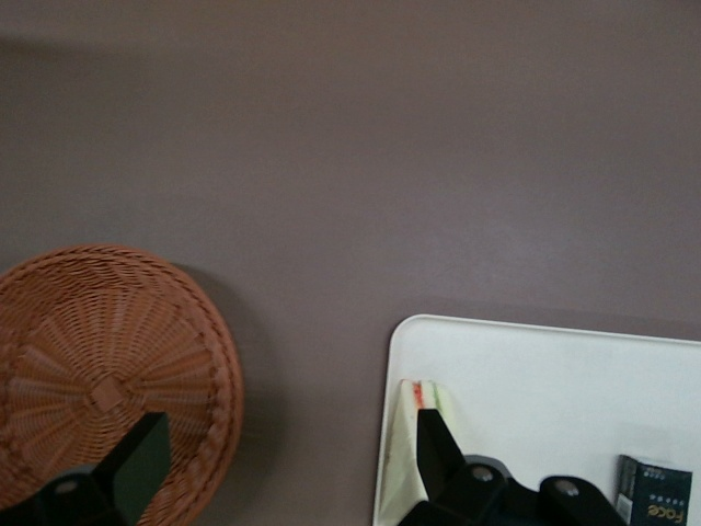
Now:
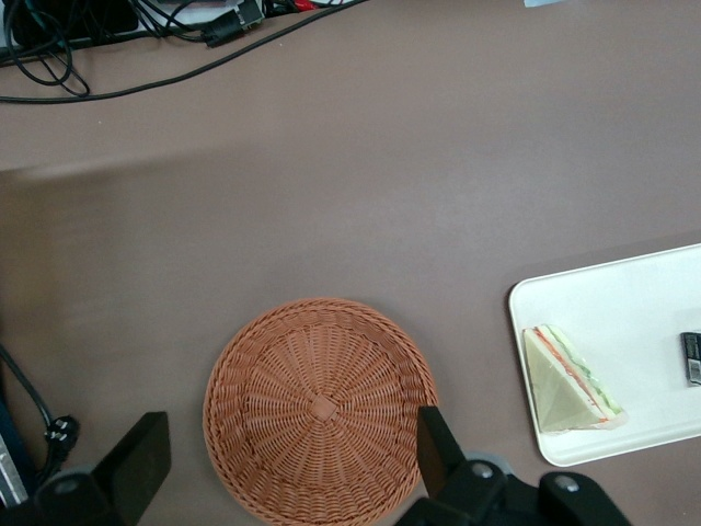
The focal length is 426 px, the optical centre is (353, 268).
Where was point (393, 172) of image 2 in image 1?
[300, 132]
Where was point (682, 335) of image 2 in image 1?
[621, 459]
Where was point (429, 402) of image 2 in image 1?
[227, 431]
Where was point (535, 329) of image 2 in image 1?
[416, 383]
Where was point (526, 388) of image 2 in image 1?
[379, 458]
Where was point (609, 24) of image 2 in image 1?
[640, 25]
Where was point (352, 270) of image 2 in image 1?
[209, 235]
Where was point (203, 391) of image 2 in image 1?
out of view
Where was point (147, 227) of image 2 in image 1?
out of view
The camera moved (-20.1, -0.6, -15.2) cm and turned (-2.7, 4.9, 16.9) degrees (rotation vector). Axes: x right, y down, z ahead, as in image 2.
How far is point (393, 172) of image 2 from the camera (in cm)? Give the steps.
In image 1: (300, 132)
Lens distortion: small
Corrected for the turn = (300, 132) rotated by (2.7, -4.9, -16.9) degrees = (220, 135)
Disparity in x = 220 - 393 = -173 px
Pixels from centre = 220 - 353 = -133 px
Depth = (focal length * move right - pixels from centre * move ahead) / disparity = (426 * (-20.1) - (-133) * (-15.2)) / (-173) = (-8562.6 - 2021.6) / (-173) = -10584.2 / (-173) = 61.2 cm
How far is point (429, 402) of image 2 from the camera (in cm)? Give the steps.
In image 1: (227, 431)
Lens distortion: small
Corrected for the turn = (227, 431) rotated by (2.7, -4.9, -16.9) degrees = (241, 447)
Disparity in x = 241 - 429 = -188 px
Pixels from centre = 241 - 353 = -112 px
Depth = (focal length * move right - pixels from centre * move ahead) / disparity = (426 * (-20.1) - (-112) * (-15.2)) / (-188) = (-8562.6 - 1702.4) / (-188) = -10265 / (-188) = 54.6 cm
